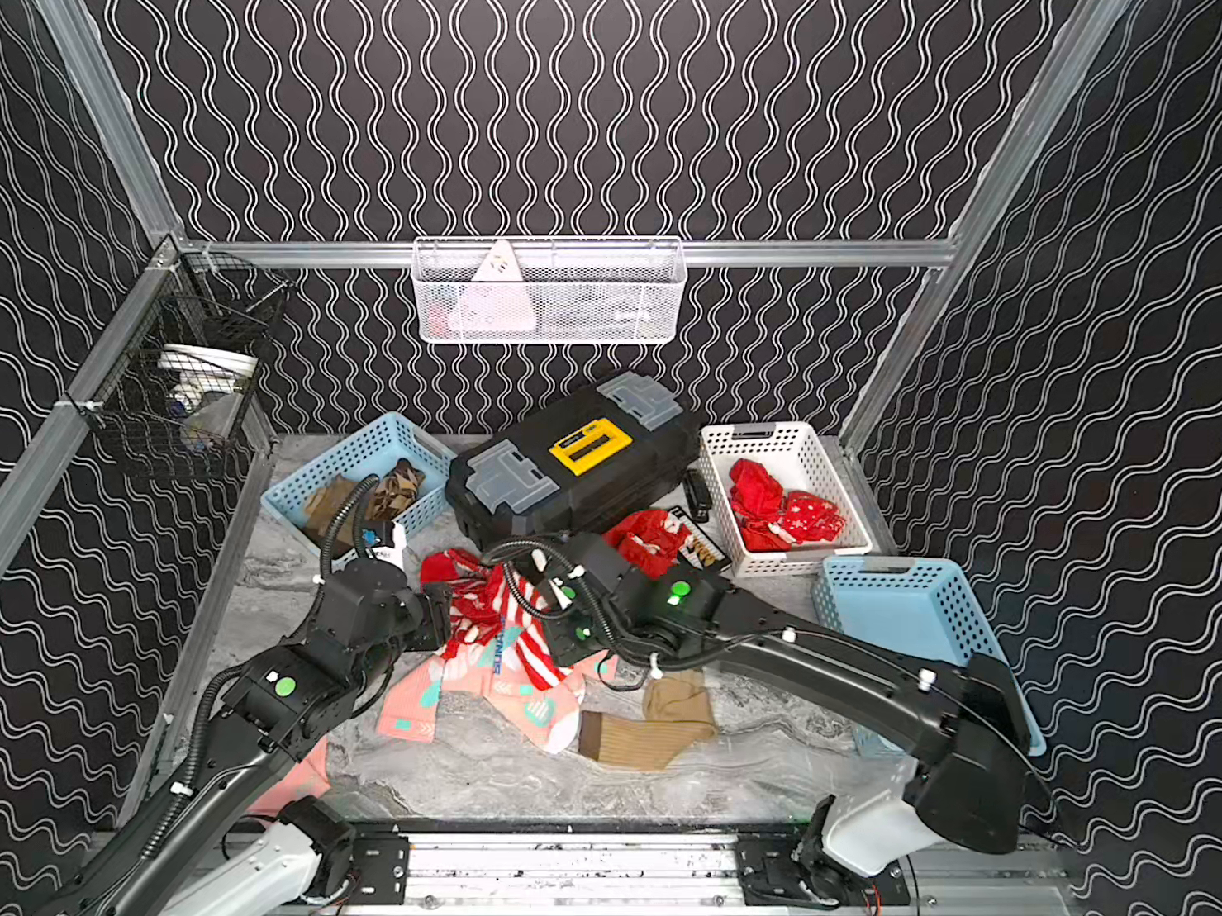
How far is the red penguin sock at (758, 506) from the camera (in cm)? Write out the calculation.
Edges: (754, 460), (762, 551)
Real size ≈ 15.6 cm
Size in the image = √((762 - 754)² + (551 - 460)²) = 91 px
Focal length ≈ 620 px
Distance from the camera = focal length · real size / size in the image = 620 · 15.6 / 91 = 106.3 cm
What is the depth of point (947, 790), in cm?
42.6
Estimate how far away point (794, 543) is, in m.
1.03
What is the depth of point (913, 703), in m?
0.45
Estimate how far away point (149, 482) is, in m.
0.91
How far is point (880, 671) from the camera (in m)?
0.46
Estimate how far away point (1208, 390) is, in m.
1.03
